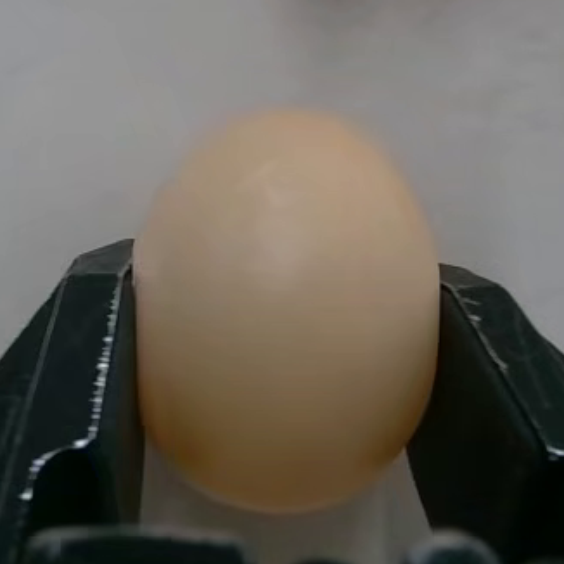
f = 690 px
Operator: Not the length, the width: how wide is the loose egg at pixel (282,286)?
Robot: 3.3 cm
Operator: how far away is the loose egg at pixel (282,286) from the camera in this shot
Robot: 7.0 cm
